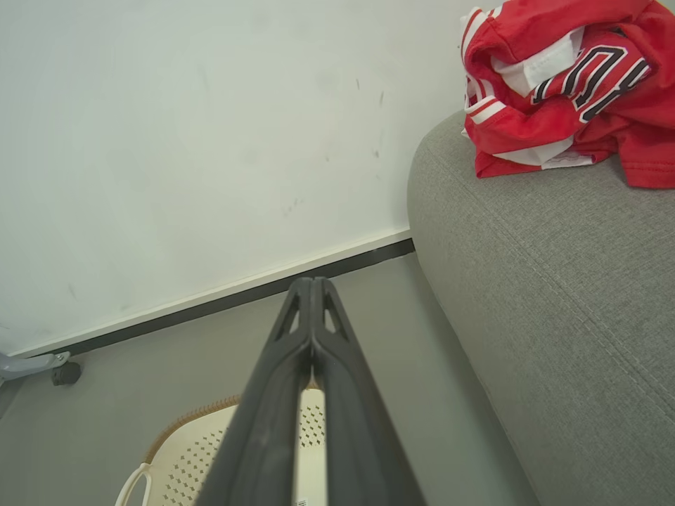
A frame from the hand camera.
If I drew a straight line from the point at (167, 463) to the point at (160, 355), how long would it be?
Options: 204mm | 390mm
390mm

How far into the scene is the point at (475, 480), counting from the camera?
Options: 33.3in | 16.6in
16.6in

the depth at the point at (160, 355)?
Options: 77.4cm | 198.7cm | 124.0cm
77.4cm

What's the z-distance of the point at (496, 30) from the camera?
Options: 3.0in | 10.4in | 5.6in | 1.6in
10.4in

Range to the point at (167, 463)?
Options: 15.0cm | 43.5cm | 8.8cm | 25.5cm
43.5cm

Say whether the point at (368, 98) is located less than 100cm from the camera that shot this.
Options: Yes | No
Yes

